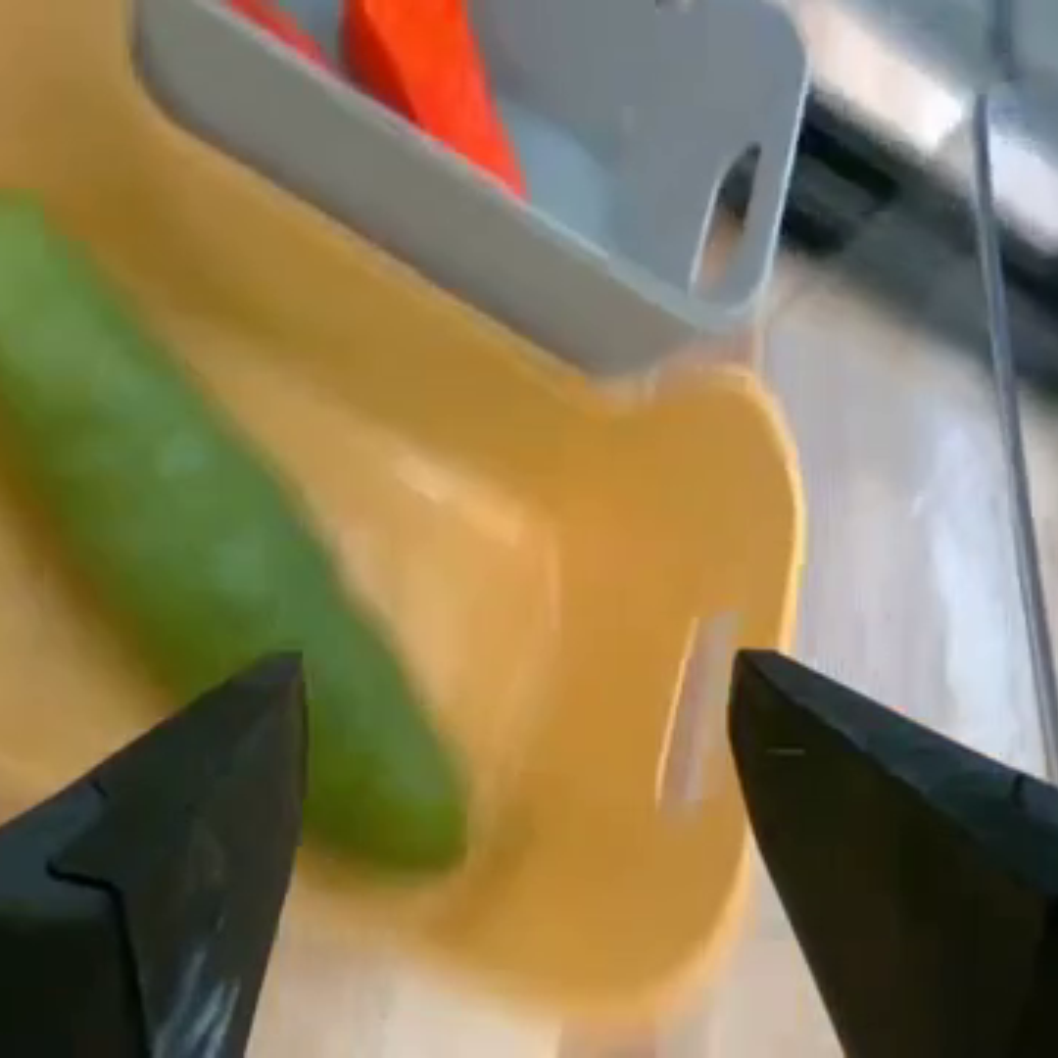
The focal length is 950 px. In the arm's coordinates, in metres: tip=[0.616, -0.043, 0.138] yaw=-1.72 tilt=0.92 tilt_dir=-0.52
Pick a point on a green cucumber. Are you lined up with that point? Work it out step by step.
Green cucumber: at (201, 556)
Spot straight below the gripper: (250, 849)
Offset right in the image ≈ -0.025 m
Offset up in the image ≈ 0.049 m
Image right, in the arm's axes = (cos(yaw), sin(yaw)) = (cos(-1.72), sin(-1.72)) = (-0.149, -0.989)
Image up, in the arm's axes = (-sin(yaw), cos(yaw)) = (0.989, -0.149)
Move = offset right × image right + offset up × image up = -0.025 × (-0.149, -0.989) + 0.049 × (0.989, -0.149) = (0.052, 0.017) m
Goal = tip + move = (0.616, -0.043) + (0.052, 0.017) = (0.668, -0.026) m
Length of the move = √(0.052² + 0.017²) = 0.055 m
Lined up (within 0.02 m)? 0.055 ≥ 0.02, so no
